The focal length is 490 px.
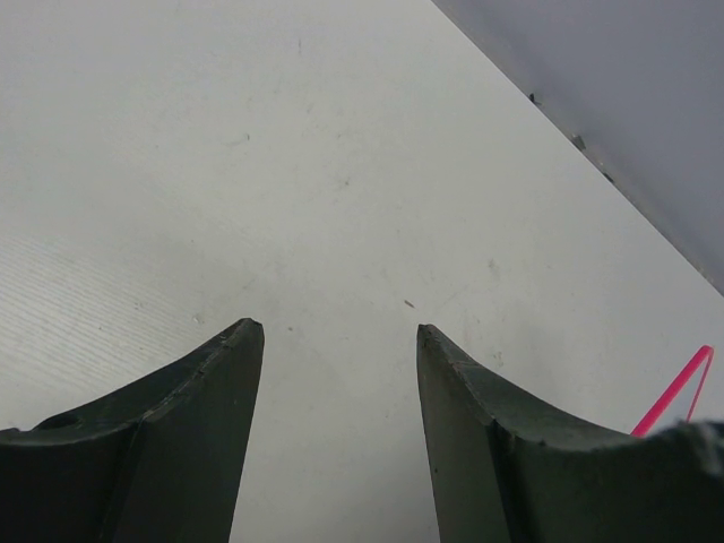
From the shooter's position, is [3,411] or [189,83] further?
[189,83]

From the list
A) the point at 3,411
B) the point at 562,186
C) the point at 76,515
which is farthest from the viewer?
the point at 562,186

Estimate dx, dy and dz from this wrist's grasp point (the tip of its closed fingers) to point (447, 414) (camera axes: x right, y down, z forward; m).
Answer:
(0.025, 0.010, -0.052)

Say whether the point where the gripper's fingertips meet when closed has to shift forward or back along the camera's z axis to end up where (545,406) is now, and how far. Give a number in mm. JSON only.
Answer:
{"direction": "back", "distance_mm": 64}

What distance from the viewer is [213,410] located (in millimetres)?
102

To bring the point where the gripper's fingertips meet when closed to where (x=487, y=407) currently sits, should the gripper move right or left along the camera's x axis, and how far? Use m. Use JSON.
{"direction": "right", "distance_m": 0.029}

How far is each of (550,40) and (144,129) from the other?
50.8 cm

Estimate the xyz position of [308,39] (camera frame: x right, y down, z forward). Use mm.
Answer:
(-50, -216, 455)

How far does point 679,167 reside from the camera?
2.326ft

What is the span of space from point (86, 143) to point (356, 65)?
267 millimetres

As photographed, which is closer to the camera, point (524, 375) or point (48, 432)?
point (48, 432)

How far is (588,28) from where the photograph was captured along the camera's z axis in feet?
1.920

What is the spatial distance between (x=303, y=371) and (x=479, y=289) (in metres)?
0.222

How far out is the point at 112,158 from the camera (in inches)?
13.10

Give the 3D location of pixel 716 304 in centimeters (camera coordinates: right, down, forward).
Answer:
(61.0, 5.8, 84.3)

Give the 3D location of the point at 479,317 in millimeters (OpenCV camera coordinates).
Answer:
(119, 47, 502)

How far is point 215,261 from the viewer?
35.8cm

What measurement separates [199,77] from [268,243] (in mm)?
142

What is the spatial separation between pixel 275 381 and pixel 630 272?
0.566 metres

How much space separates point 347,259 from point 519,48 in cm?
41.2

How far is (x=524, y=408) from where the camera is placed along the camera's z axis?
83 mm

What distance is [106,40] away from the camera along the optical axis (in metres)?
0.349

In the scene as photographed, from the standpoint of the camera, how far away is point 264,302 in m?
0.372

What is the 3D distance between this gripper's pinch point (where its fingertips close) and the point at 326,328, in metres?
0.250

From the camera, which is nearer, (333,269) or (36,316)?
(36,316)

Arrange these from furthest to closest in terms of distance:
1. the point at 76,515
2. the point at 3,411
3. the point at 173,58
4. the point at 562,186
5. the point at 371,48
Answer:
the point at 562,186 → the point at 371,48 → the point at 173,58 → the point at 3,411 → the point at 76,515

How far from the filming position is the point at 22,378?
0.909ft
